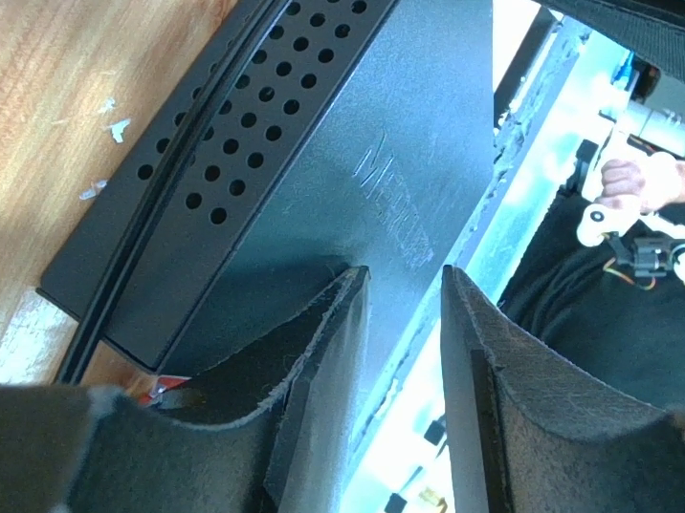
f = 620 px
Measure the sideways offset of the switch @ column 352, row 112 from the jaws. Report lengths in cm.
left by 0.7

